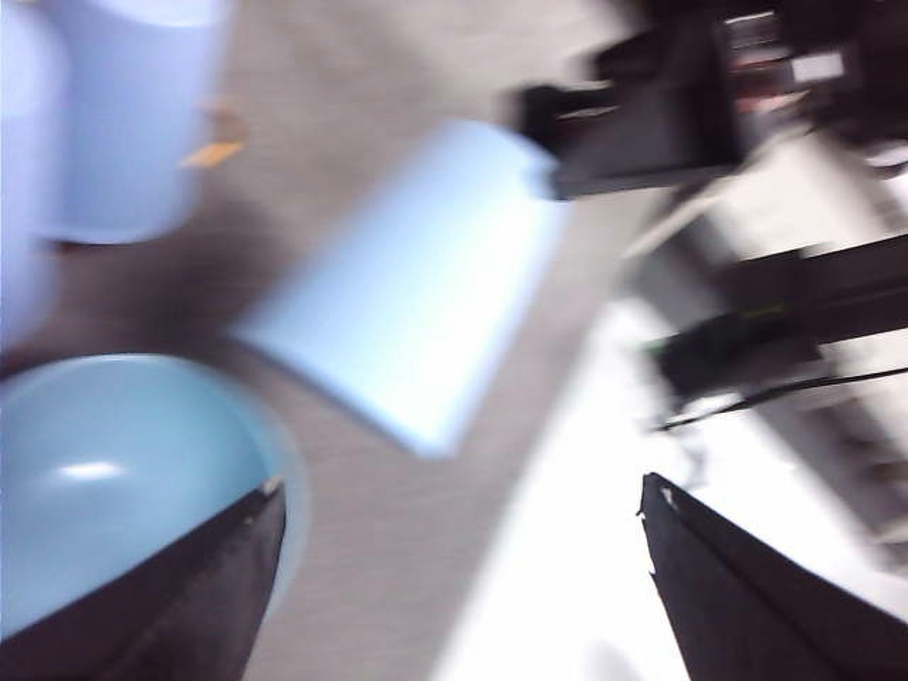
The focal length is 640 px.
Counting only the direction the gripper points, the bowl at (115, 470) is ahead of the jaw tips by 0.134m.
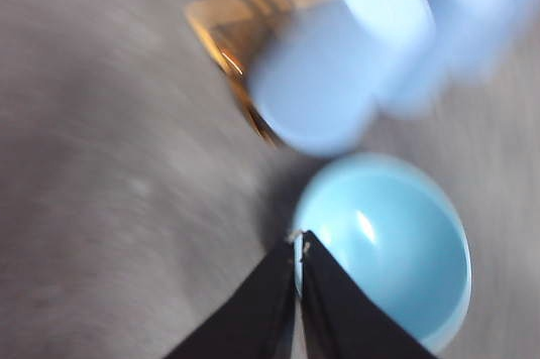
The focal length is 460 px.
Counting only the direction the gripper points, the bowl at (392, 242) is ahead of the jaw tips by 0.183m.
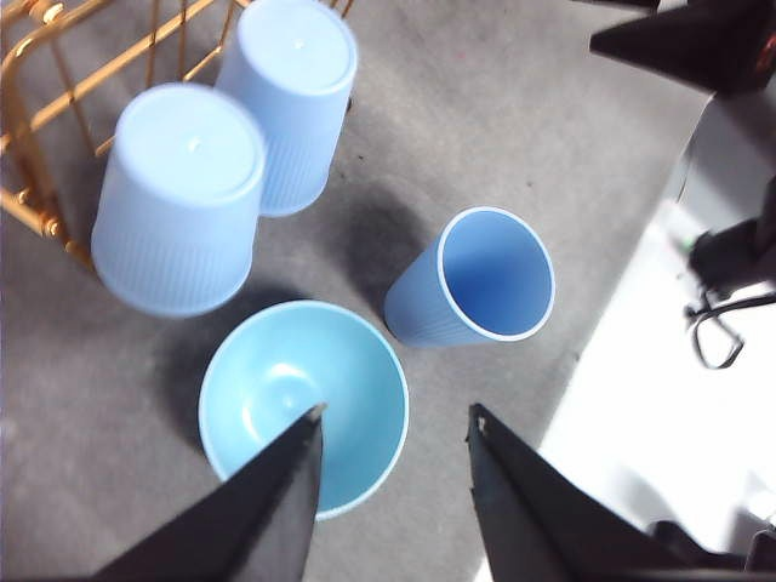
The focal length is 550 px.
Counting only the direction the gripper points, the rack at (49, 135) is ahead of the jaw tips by 0.255m.
